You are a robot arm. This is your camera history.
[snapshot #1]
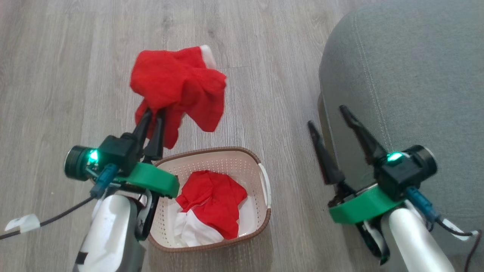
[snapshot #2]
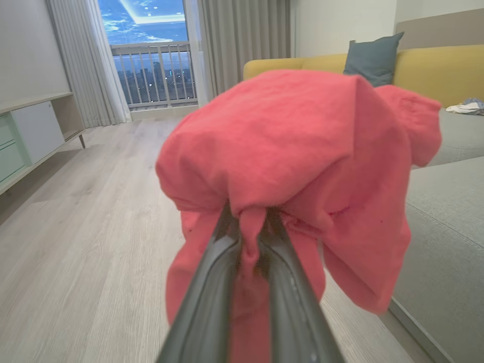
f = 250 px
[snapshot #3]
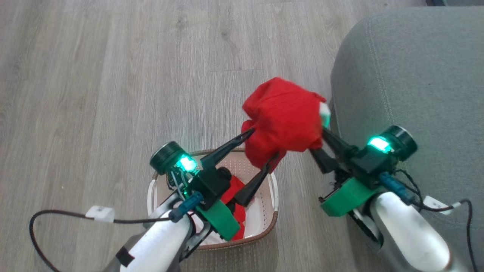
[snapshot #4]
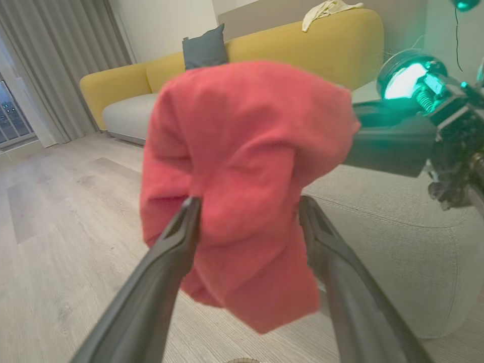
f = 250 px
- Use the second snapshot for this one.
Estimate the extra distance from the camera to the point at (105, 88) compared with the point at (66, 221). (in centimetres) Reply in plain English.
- About 188cm further away.
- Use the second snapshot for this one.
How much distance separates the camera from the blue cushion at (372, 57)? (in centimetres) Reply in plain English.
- It's 162cm away.
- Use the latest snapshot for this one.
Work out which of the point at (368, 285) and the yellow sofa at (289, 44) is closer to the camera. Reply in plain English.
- The nearer one is the point at (368, 285).
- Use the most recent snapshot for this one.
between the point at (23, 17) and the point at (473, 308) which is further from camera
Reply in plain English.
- The point at (23, 17) is the more distant one.
